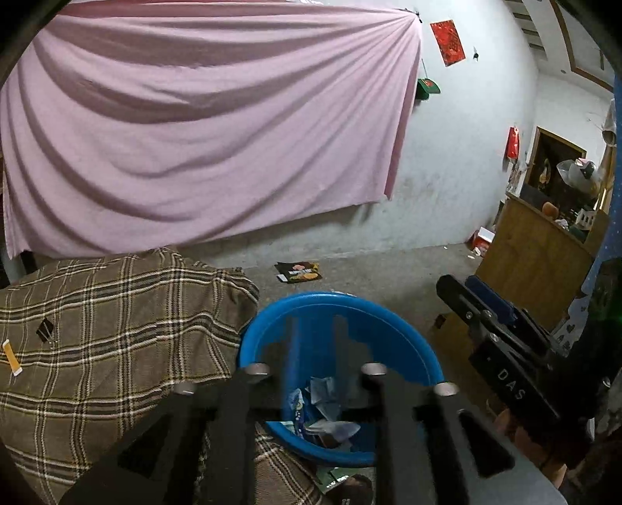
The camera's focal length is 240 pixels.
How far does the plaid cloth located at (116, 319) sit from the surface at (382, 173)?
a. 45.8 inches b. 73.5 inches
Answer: a
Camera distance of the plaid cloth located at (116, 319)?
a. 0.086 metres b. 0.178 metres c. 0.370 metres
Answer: b
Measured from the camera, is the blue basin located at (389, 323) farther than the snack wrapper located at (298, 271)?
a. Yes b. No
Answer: b
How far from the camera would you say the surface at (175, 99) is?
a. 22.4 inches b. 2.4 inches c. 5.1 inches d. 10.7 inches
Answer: a
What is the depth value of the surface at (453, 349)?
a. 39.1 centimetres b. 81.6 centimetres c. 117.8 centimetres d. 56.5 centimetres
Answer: b
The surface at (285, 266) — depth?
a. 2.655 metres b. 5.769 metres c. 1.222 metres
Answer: c
